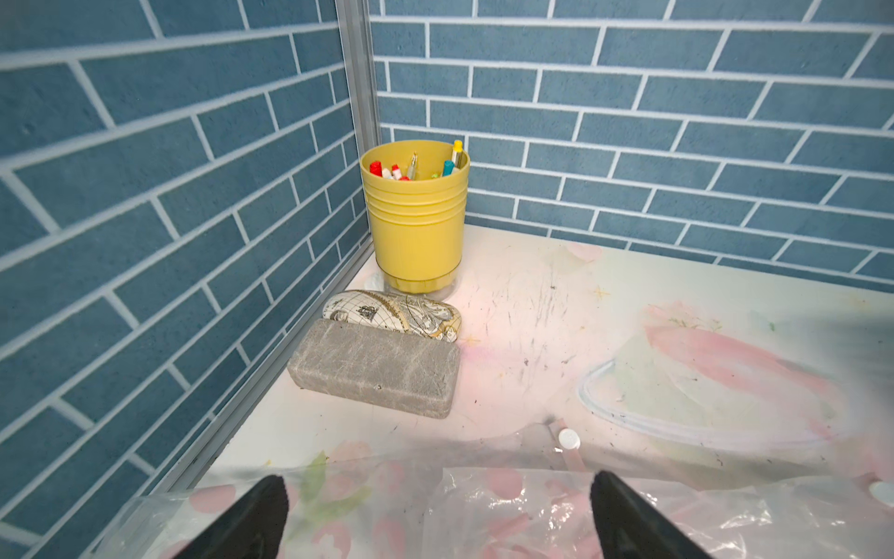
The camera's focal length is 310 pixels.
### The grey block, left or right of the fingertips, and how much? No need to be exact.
Measured sideways from the fingers, the position of the grey block is 5 cm left.

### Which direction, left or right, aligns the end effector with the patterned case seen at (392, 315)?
The side of the gripper that the patterned case is on is the left.

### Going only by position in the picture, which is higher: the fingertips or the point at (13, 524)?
The fingertips are higher in the picture.

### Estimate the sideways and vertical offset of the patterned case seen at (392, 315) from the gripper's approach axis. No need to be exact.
To center the patterned case seen at (392, 315) on the tool axis, the gripper moves 5 cm left and 8 cm down.

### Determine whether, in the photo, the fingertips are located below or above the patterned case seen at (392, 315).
In the photo, the fingertips are below the patterned case seen at (392, 315).

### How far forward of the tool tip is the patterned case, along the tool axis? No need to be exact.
Moving straight along its axis, the tool tip reaches the level of the patterned case after 23 cm.

